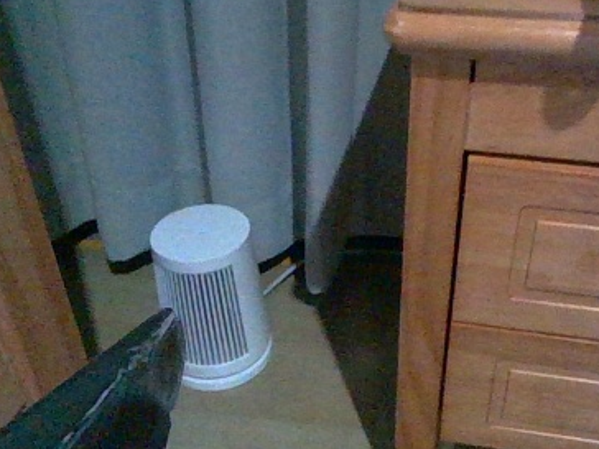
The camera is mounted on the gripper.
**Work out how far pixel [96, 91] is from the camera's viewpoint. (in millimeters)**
779 millimeters

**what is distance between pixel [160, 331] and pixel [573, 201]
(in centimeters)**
34.1 centimeters

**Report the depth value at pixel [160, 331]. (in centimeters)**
9.6 centimeters

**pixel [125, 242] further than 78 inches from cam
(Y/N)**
N

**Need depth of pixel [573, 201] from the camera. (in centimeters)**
38.1 centimeters

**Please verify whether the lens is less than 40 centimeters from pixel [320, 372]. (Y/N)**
N

